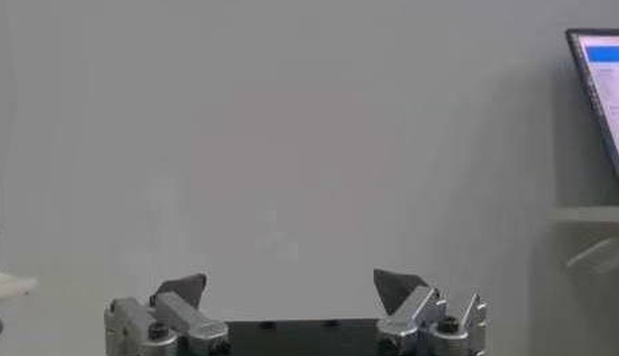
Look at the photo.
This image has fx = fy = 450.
**Question:** How far do you reckon point (x=198, y=169) is from point (x=502, y=30)? I need it in m.
**Answer:** Roughly 0.453 m

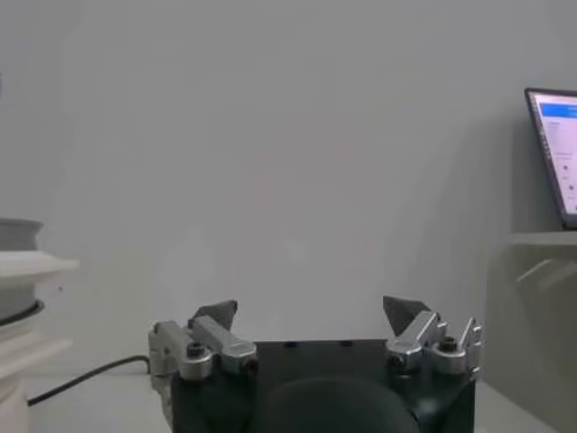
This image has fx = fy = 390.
**Question:** How far do you reckon point (x=301, y=77) is from point (x=15, y=231)? I need it in m.
**Answer:** Roughly 0.446 m

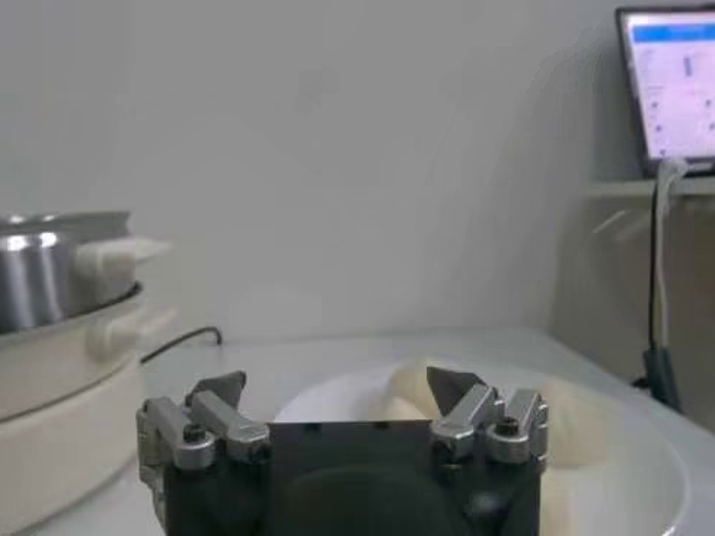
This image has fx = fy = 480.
**Question:** How far do you reckon point (x=524, y=35) is from point (x=407, y=127)? I need it in m.
**Answer:** Roughly 0.210 m

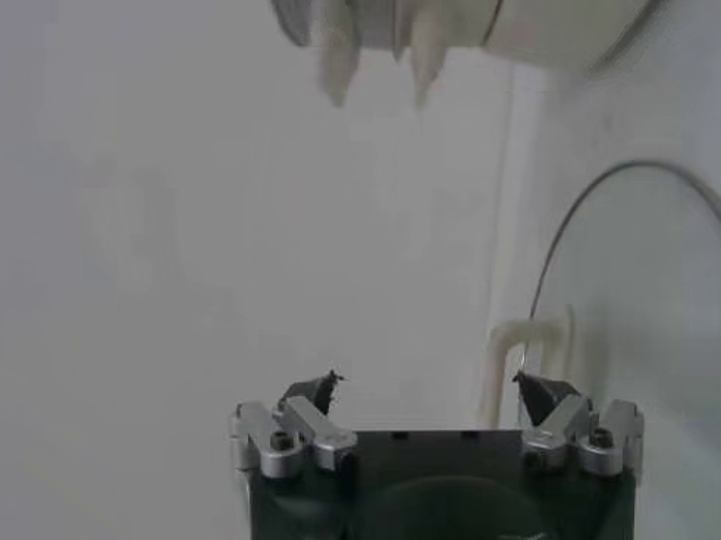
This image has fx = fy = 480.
**Question:** How far do you reckon point (x=538, y=184) is from point (x=683, y=22)? I need it in m.
**Answer:** Roughly 0.225 m

